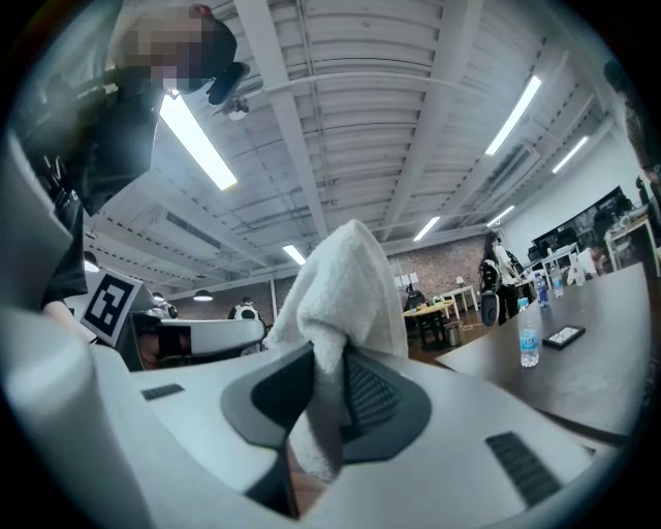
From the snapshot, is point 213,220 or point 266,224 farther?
point 266,224

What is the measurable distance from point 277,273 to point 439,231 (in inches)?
207.06

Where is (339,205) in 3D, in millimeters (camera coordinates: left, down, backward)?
(-153, -1157, -2993)

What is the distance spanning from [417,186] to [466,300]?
4.03 metres

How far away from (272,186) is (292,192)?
0.36 metres

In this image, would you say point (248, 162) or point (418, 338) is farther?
point (418, 338)

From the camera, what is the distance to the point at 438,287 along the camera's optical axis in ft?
14.00

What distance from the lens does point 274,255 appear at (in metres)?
4.49

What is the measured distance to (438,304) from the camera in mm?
2273

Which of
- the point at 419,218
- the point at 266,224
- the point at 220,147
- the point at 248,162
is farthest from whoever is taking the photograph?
the point at 419,218

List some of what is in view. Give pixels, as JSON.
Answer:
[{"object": "cloth", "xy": [340, 300]}]

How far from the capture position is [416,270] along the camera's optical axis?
4511 millimetres

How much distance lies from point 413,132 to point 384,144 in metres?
0.44

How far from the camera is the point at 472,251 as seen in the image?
4391mm

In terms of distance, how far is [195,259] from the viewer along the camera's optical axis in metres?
3.62

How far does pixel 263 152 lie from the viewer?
62.55 inches

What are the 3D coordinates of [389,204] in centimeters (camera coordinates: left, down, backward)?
(-125.4, -127.6, -313.3)

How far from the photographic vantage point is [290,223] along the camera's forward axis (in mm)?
3269
